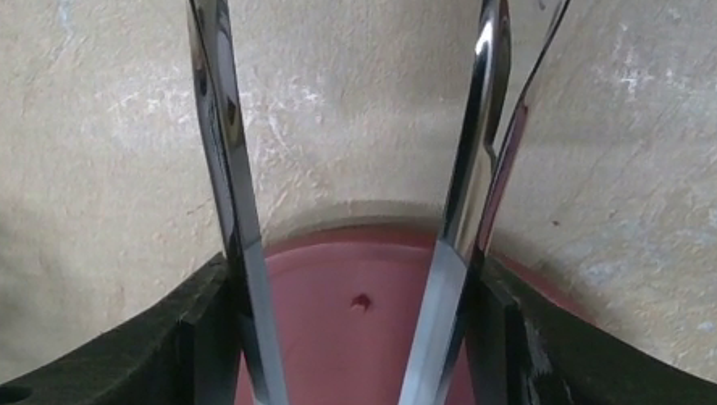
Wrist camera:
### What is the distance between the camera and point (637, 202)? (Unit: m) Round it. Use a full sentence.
From the lens, point (637, 202) is about 0.18 m away.

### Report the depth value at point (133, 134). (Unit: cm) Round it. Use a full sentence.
The camera is separated from point (133, 134) by 19 cm.

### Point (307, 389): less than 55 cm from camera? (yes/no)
yes

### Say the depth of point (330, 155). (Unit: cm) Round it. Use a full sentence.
In camera coordinates, point (330, 155) has a depth of 19 cm.

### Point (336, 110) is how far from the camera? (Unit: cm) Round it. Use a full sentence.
Point (336, 110) lies at roughly 18 cm from the camera.

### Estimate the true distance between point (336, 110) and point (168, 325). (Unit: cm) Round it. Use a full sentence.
distance from point (336, 110) to point (168, 325) is roughly 9 cm

